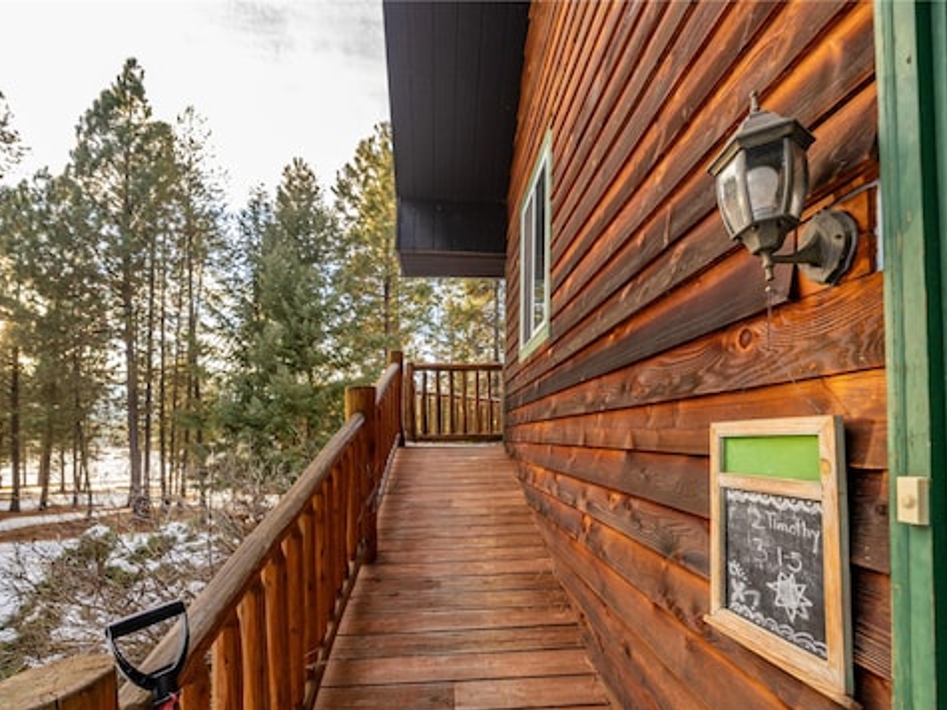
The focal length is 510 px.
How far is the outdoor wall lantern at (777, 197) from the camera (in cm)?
92.0
